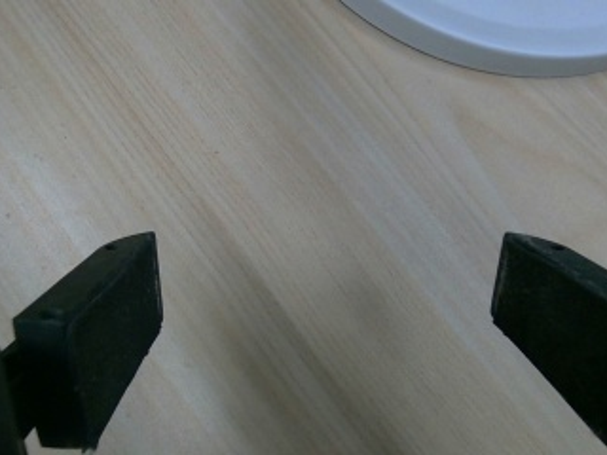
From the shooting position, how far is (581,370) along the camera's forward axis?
0.073 meters

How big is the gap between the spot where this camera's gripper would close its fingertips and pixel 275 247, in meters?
0.026

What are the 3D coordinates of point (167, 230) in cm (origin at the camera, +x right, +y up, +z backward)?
(-4.4, -0.1, -13.2)

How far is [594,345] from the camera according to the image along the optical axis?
2.74 inches

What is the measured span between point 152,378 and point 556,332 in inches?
4.21

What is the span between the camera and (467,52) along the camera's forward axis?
147mm

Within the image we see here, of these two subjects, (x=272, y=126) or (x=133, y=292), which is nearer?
(x=133, y=292)

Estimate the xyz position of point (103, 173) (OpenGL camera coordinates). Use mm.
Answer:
(-66, 18, -133)

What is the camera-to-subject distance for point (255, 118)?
5.58 inches

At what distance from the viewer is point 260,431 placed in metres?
0.124

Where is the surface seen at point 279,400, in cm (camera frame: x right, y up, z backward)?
(-0.7, -5.3, -12.6)

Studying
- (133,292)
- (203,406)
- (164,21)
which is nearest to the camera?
(133,292)

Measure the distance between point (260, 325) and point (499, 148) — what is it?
104 millimetres

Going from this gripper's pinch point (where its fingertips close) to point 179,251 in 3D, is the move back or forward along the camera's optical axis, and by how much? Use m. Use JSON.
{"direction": "forward", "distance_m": 0.018}

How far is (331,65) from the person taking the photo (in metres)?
0.148

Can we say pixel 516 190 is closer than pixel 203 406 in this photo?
No

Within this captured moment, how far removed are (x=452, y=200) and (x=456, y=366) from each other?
0.056 meters

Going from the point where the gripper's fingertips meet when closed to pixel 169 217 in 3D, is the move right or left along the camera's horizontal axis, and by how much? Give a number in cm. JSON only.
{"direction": "left", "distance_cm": 4.9}

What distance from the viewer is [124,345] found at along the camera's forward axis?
3.02 inches

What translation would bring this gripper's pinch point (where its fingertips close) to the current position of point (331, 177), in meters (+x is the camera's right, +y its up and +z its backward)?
(0.004, 0.026, -0.028)

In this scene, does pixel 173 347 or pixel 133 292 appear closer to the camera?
pixel 133 292

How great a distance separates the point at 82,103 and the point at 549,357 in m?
0.150

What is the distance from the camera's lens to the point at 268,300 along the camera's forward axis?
131mm

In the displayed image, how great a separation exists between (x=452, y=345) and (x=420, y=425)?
27 millimetres

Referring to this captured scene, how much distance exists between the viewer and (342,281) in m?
0.135

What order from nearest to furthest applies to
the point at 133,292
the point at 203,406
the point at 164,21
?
the point at 133,292 → the point at 203,406 → the point at 164,21
